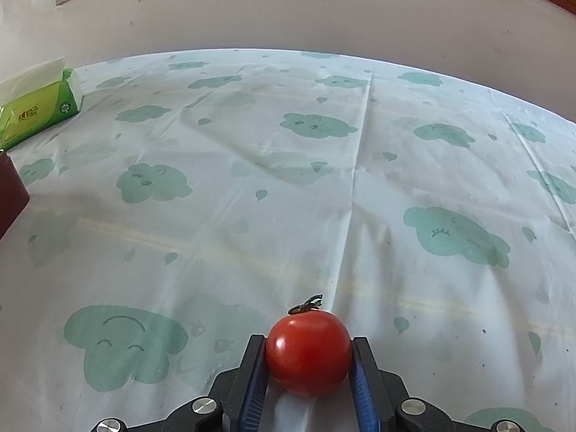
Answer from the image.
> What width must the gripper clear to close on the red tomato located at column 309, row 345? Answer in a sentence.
From the image, the width of the red tomato located at column 309, row 345 is estimated at 3.0 cm.
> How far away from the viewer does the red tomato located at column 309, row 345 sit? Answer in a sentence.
Relative to the camera, the red tomato located at column 309, row 345 sits at a depth of 10.3 cm.
